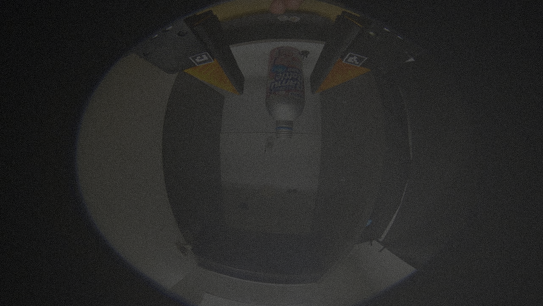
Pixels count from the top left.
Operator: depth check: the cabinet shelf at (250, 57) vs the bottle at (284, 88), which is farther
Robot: The cabinet shelf is further.
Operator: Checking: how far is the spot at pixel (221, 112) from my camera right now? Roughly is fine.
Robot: Depth: 0.44 metres.
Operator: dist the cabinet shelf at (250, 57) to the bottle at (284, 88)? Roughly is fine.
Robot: They're about 0.14 metres apart.
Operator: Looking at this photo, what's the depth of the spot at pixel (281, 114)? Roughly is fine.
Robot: 0.17 metres.
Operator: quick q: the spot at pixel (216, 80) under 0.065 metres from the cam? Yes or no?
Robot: No
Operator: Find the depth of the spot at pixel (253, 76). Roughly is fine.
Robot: It's roughly 0.30 metres from the lens.
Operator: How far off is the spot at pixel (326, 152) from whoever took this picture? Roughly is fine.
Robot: About 0.34 metres from the camera.
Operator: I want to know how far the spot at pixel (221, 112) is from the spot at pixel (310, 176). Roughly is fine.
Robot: Around 0.39 metres, point to point.
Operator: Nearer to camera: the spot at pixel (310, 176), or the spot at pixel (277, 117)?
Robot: The spot at pixel (277, 117).
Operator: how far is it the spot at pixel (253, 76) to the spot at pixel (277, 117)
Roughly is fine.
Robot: About 0.22 metres, straight-line.
